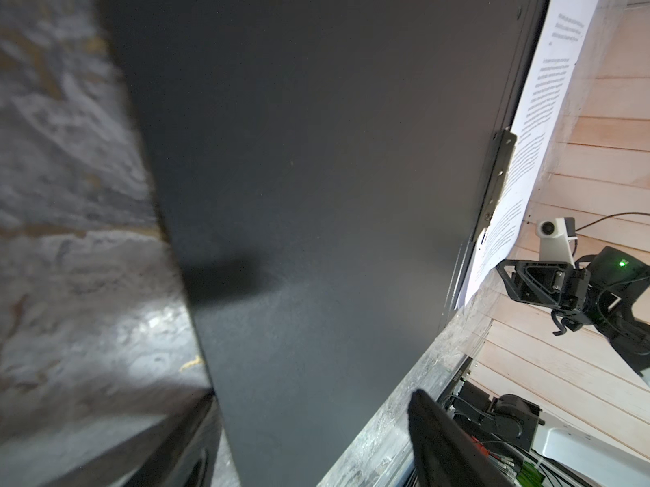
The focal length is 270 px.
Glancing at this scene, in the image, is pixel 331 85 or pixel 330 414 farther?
pixel 330 414

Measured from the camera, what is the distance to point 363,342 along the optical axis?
0.157 m

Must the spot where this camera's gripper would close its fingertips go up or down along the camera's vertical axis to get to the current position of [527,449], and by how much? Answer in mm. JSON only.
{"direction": "down", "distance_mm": 294}

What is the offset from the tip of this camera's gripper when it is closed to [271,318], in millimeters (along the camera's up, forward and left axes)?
(28, 5, 15)

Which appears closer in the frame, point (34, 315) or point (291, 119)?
point (34, 315)

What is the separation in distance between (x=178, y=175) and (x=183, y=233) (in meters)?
0.013

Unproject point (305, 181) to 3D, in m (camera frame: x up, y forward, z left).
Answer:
(0.018, 0.085, 0.006)

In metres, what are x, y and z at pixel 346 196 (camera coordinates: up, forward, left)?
(0.016, 0.100, -0.008)

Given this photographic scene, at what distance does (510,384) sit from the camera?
82.9 cm

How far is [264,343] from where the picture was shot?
0.099m

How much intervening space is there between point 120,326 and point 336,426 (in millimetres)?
156

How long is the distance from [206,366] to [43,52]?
0.253 feet

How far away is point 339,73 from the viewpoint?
8.0 centimetres

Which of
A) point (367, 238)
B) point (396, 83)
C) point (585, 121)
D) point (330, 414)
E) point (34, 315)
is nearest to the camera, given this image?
point (34, 315)

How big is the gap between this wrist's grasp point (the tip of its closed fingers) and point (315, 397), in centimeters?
5.1

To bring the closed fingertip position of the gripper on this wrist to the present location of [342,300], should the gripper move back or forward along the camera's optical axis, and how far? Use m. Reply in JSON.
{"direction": "forward", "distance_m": 0.031}

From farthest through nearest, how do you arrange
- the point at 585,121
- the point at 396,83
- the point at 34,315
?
the point at 585,121 → the point at 396,83 → the point at 34,315

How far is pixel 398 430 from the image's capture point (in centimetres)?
34.6

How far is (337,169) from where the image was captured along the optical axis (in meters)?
0.092

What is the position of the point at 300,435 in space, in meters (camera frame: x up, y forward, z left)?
(-0.096, 0.143, 0.014)

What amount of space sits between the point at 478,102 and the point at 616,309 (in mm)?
510

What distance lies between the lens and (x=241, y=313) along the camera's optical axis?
0.086 meters

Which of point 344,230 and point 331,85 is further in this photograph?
point 344,230

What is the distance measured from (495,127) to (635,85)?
2.280ft

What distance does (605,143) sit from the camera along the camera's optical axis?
642mm

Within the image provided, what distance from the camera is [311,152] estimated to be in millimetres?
82

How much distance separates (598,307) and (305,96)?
0.612 metres
